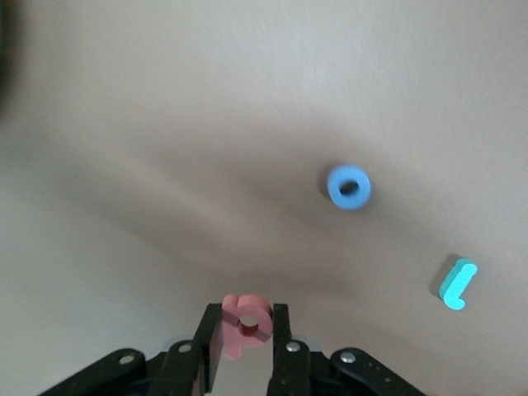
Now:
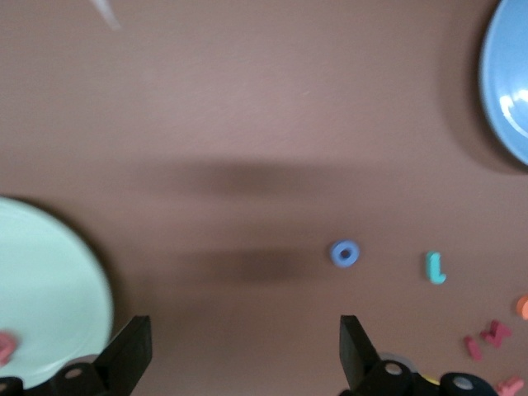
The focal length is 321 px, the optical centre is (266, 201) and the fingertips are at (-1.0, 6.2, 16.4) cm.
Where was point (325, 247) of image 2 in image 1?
[328, 163]
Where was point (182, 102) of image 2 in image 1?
out of view
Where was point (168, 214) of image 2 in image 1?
out of view
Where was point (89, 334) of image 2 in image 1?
out of view
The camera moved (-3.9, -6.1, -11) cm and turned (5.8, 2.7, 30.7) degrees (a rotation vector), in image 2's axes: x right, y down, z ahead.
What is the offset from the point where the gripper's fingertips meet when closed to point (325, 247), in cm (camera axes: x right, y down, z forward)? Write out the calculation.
Match in image 1: (328, 163)
Lens distortion: small
Without the rotation = (328, 163) rotated by (-5.8, -2.7, -30.7) degrees = (293, 172)
Parallax in y = 172 − 247 = -75 px
Pixels from centre = 172 − 201 = -29 px
Depth = (focal length × move down − pixels from centre × move ahead) / parallax = (321 × (-6.1) − (-29) × (-11)) / (-75) = (-1958.1 − 319) / (-75) = -2277.1 / (-75) = 30.4 cm
Right of the camera = (x − centre x) × depth / focal length = (325 − 266) × 30.4 / 321 = 5.6 cm
Down from the camera = (y − centre y) × depth / focal length = (247 − 201) × 30.4 / 321 = 4.4 cm
Offset = (right, down, depth) − fingertips = (5.6, 4.4, 30.4) − (-1.0, 6.2, 16.4) = (6.6, -1.8, 14.0) cm
Is that point where the fingertips would close? no
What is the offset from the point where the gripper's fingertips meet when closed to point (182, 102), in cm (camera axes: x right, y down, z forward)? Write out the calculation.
Match in image 1: out of view, so can't triangulate
Depth ≈ 26.9 cm
Right of the camera = (x − centre x) × depth / focal length = (182 − 266) × 26.9 / 321 = -7.0 cm
Down from the camera = (y − centre y) × depth / focal length = (102 − 201) × 26.9 / 321 = -8.3 cm
Offset = (right, down, depth) − fingertips = (-7.0, -8.3, 26.9) − (-1.0, 6.2, 16.4) = (-6.0, -14.5, 10.5) cm
Is that point where the fingertips would close? no
